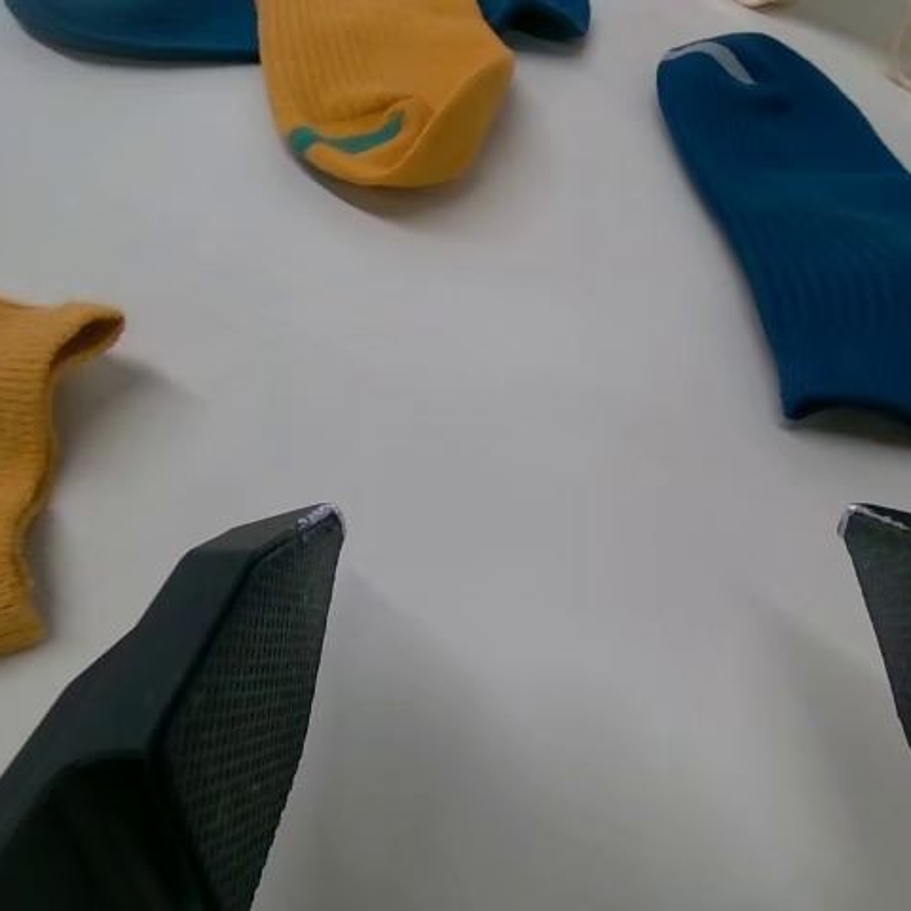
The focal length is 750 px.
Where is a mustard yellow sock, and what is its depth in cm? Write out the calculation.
Location: (386, 86)
Opposite edges: (270, 92), (505, 92)
Size in pixels = 505 - 270 = 235 px
Real size ≈ 6.6 cm
Distance from the camera = focal length · real size / size in pixels = 750 · 6.6 / 235 = 21.1 cm
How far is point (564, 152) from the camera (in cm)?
22.4
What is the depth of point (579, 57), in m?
0.27
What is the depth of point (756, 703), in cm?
11.8
